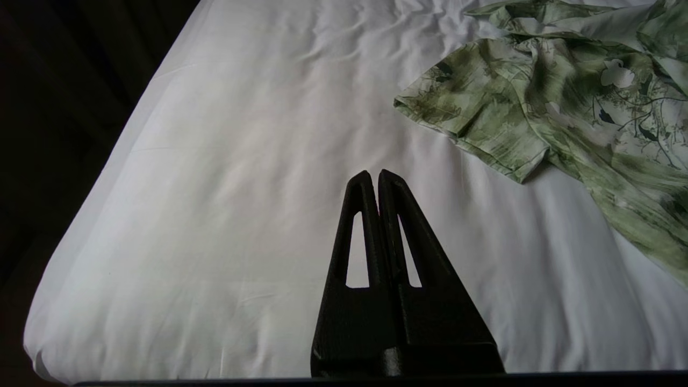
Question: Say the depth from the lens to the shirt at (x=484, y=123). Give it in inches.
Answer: 15.8 inches

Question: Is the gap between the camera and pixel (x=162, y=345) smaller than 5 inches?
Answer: Nope

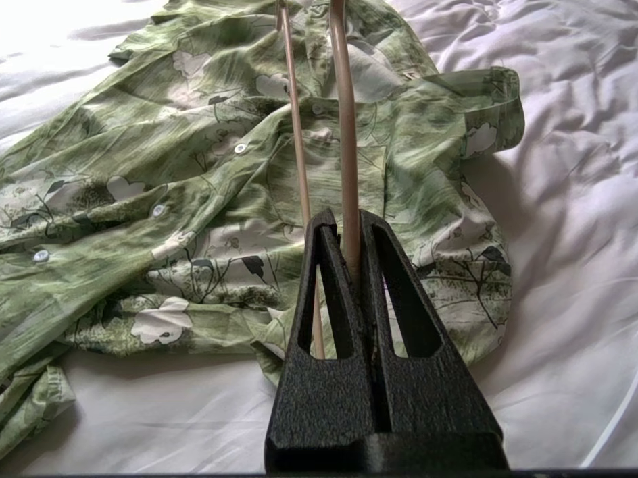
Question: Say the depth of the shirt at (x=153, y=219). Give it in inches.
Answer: 16.1 inches

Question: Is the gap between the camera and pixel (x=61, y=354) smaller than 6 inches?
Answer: Nope

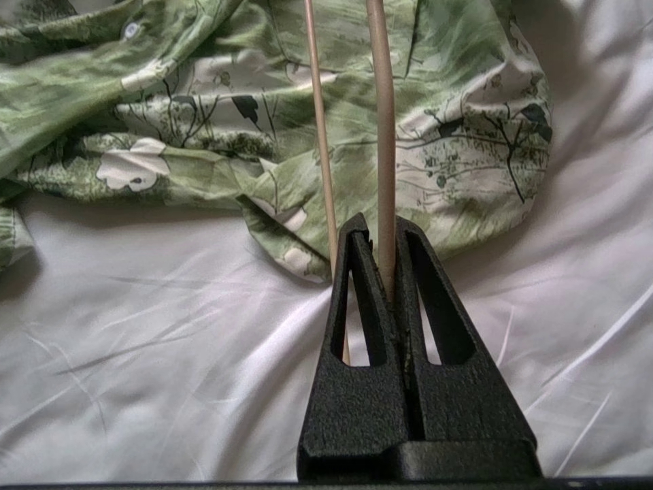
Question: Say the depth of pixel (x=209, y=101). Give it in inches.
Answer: 12.3 inches

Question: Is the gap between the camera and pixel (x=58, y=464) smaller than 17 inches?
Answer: Yep

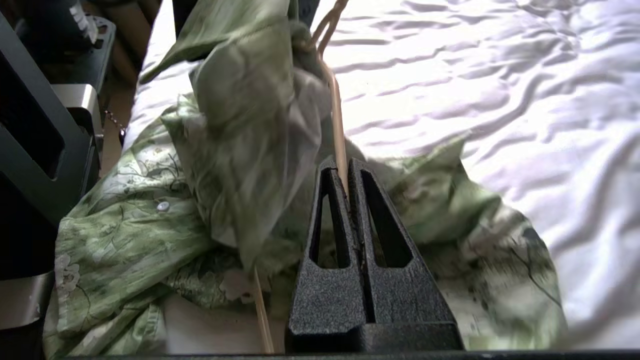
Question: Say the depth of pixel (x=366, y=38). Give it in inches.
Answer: 20.5 inches

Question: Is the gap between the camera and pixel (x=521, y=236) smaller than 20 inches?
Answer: Yep

